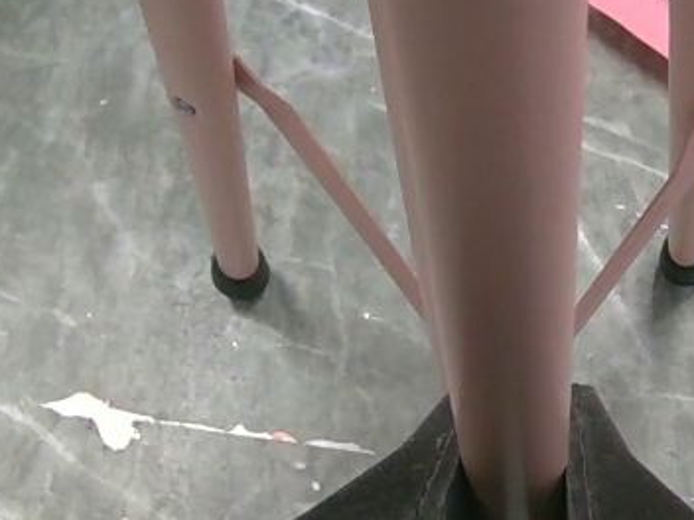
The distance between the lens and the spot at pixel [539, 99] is 6.5 cm.
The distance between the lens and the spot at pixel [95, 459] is 31.8 cm.
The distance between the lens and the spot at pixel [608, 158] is 33.8 cm.
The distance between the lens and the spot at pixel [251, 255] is 31.3 cm.
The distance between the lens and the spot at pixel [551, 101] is 6.6 cm.
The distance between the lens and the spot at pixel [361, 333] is 32.2 cm.
